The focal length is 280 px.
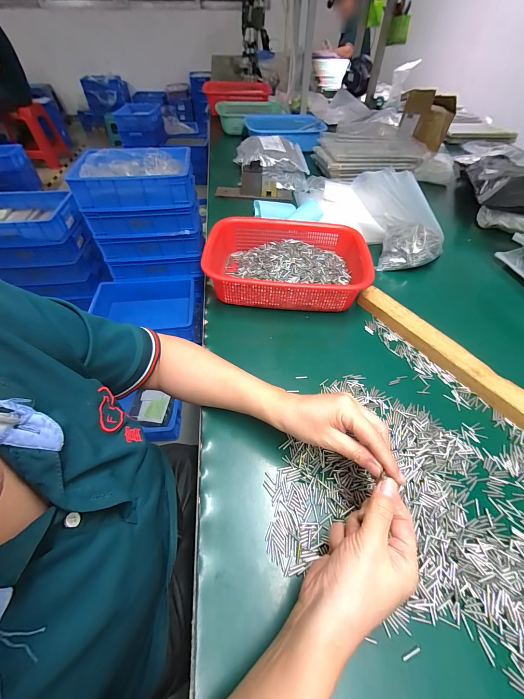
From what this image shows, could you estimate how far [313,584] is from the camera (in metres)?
0.216

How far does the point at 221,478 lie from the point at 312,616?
0.155m

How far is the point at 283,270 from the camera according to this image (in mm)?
511

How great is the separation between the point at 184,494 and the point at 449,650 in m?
0.363

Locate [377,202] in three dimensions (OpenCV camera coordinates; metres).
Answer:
(0.238, -0.303, 0.574)

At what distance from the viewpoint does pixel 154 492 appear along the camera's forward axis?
0.896 ft

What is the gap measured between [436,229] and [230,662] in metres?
0.691

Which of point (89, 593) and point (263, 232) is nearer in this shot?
point (89, 593)

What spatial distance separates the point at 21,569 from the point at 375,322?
0.500m

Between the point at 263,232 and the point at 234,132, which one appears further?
the point at 234,132

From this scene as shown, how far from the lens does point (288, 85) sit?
147.2cm

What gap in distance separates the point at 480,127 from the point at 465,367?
1378 mm

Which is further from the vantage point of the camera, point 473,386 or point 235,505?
point 473,386

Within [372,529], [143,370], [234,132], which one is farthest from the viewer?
[234,132]

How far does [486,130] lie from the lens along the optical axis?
111.8 cm

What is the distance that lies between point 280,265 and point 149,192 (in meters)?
0.740

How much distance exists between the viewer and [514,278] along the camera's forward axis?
1.896 feet

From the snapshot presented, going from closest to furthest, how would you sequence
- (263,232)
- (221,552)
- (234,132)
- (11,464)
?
(11,464), (221,552), (263,232), (234,132)

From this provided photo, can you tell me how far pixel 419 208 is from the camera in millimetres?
527

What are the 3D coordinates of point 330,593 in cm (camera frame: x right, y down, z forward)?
(4.9, 17.6, 20.1)

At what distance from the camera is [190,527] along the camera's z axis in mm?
449

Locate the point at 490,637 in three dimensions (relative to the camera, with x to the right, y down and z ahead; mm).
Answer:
(200, 252, 242)

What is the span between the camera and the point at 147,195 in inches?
38.62
